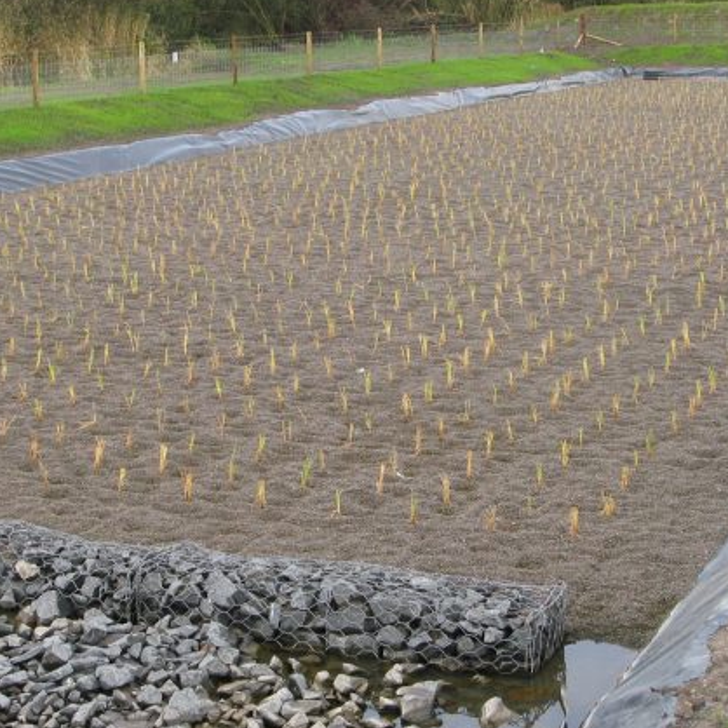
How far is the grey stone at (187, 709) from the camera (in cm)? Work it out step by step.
Endpoints: (164, 707), (214, 707)
Physical size ≈ 22.4 cm
Size in pixels = 214 − 164 = 50 px
Focal length ≈ 1510 px
Distance = focal length × physical size ÷ size in pixels = 1510 × 22.4 ÷ 50 = 676.5 cm
